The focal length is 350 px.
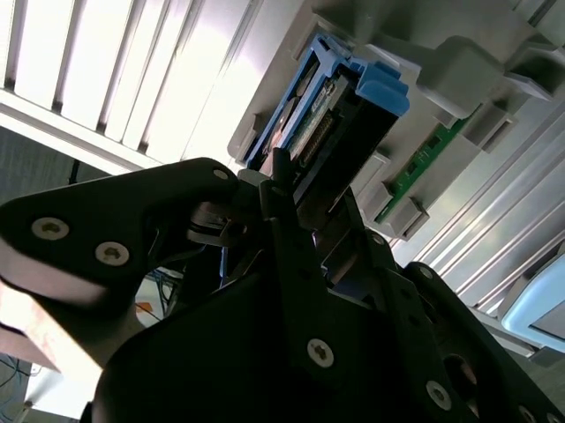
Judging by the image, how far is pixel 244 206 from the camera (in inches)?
4.36

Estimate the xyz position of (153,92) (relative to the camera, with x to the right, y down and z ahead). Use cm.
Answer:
(-11.3, -10.2, 30.4)

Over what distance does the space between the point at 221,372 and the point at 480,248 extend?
1.335 ft

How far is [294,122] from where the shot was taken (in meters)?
0.170

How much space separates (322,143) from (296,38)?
0.597 ft

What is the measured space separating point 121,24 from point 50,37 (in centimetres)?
6.0

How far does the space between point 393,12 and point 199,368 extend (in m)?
0.291

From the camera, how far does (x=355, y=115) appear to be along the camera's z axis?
12.0 centimetres

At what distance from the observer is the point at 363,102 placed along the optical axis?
11.9 centimetres

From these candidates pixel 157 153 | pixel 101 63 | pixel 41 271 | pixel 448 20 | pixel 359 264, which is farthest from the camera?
pixel 157 153

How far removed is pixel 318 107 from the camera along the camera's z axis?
15.1cm

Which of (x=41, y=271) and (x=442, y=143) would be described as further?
(x=442, y=143)

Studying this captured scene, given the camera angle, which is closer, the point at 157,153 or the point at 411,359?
the point at 411,359

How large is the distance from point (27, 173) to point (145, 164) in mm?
1192

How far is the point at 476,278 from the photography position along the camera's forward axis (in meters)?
0.416

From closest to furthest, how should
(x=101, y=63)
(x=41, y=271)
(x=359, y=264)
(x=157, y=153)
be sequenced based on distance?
(x=41, y=271) → (x=359, y=264) → (x=101, y=63) → (x=157, y=153)

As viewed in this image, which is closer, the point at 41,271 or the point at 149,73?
the point at 41,271

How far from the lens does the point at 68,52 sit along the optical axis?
287 mm

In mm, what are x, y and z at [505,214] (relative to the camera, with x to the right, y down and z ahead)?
(239, 5, 370)

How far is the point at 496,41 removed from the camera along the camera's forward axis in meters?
0.276

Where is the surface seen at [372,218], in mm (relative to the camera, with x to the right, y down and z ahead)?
(86, 8, 335)

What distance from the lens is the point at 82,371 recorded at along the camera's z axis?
0.066 meters

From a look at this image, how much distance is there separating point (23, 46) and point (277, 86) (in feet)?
0.693
